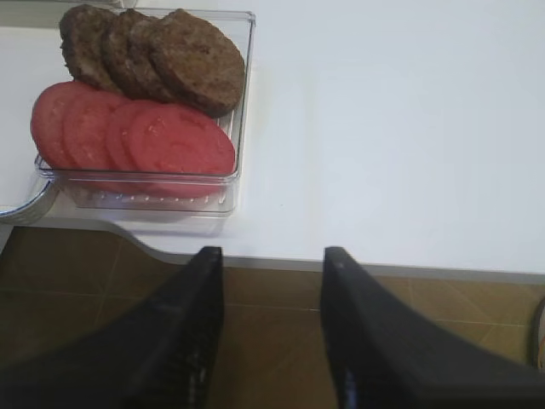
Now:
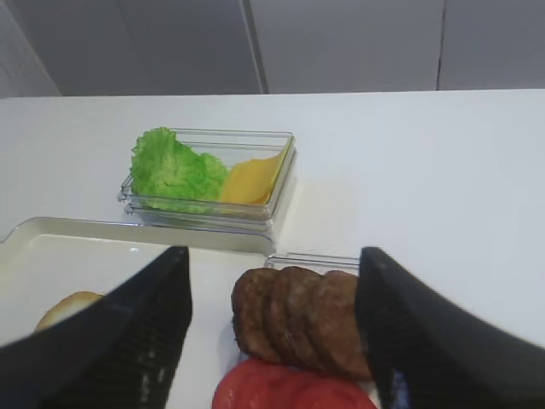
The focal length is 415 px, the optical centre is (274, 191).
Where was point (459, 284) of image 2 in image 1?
[312, 49]
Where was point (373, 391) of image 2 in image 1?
[222, 124]
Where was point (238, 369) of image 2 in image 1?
[67, 86]
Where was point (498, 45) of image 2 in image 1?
out of view
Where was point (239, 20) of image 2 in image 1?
out of view
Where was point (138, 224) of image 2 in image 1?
out of view
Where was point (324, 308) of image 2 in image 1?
[169, 36]
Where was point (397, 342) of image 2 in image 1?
on the gripper
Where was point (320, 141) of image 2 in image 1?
out of view
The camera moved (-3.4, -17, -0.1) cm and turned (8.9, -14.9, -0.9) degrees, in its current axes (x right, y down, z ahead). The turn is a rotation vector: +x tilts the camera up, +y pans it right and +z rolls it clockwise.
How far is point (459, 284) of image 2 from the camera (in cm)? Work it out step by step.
In image 1: (312, 49)
Lens distortion: small
Without the rotation = (312, 49) rotated by (-8.9, 14.9, 0.9) degrees = (424, 114)
Shift in y = 114 - 284 = -170 px
Pixels from centre = 114 - 191 = -77 px
Depth = (focal length × move down - pixels from centre × move ahead) / shift = (415 × (-17) - (-77) × (-0.1)) / (-170) = (-7055 - 7.7) / (-170) = -7062.7 / (-170) = 41.5 cm
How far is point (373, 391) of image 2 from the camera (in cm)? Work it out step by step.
In image 1: (222, 124)
Lens distortion: small
Without the rotation = (222, 124) rotated by (-8.9, 14.9, 0.9) degrees = (331, 189)
Shift in y = 189 - 391 = -202 px
Pixels from centre = 189 - 191 = -2 px
Depth = (focal length × move down - pixels from centre × move ahead) / shift = (415 × (-17) - (-2) × (-0.1)) / (-202) = (-7055 - 0.2) / (-202) = -7055.2 / (-202) = 34.9 cm
